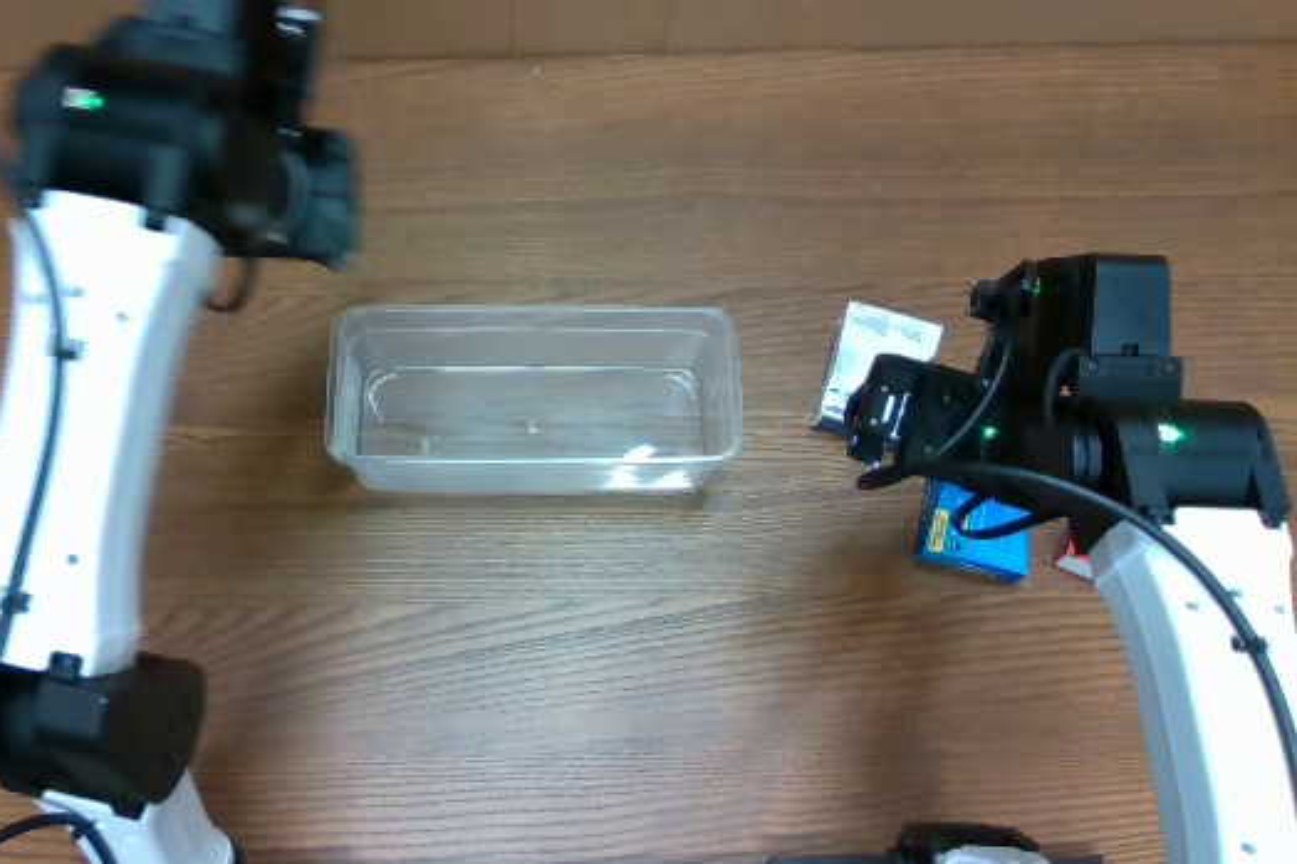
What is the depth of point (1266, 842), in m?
0.407
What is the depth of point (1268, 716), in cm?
42.7
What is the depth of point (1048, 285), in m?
0.567
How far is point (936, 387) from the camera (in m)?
0.655
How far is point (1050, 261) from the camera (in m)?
0.566
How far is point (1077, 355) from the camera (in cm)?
53.7
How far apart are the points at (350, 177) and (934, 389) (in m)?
0.353
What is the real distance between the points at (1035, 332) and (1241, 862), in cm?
26.8
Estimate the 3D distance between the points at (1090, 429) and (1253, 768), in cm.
15.1
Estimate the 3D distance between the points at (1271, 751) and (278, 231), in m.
0.494
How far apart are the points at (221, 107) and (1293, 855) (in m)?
0.482
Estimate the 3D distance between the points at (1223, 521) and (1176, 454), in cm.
3.3
